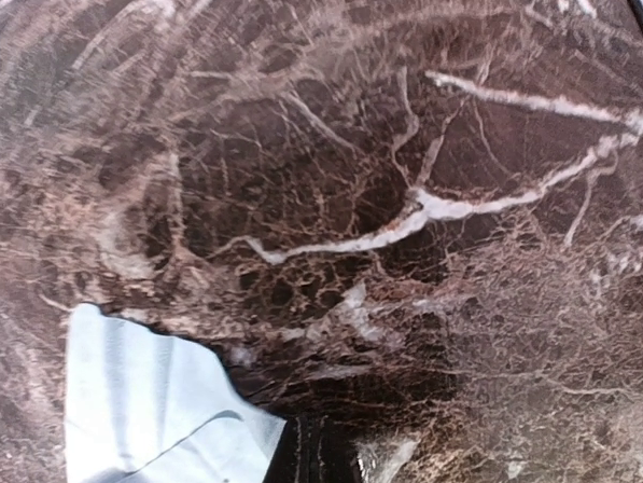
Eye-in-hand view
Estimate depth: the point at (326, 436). 8.1 cm.
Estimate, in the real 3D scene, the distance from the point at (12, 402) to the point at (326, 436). Roughly 17.4 cm in a straight line.
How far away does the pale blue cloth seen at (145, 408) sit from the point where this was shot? The camera is 12.2 cm from the pale blue cloth seen at (145, 408).
